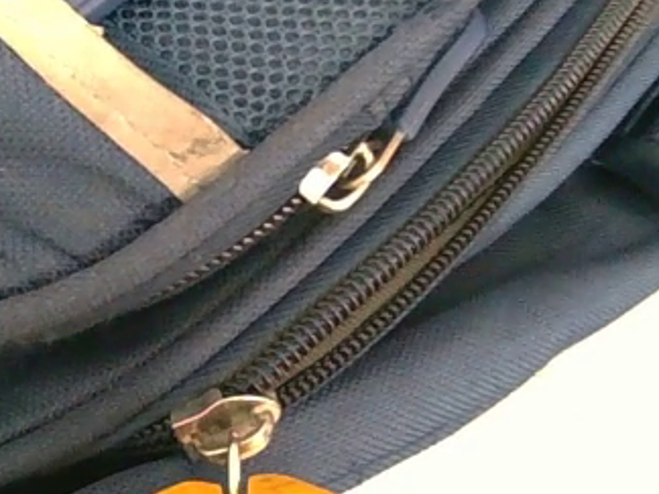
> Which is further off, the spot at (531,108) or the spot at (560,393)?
The spot at (560,393).
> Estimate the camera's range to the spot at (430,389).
0.170 m.
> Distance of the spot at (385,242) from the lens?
0.128 m.
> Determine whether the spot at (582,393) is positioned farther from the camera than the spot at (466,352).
Yes.
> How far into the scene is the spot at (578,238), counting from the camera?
0.197 m.
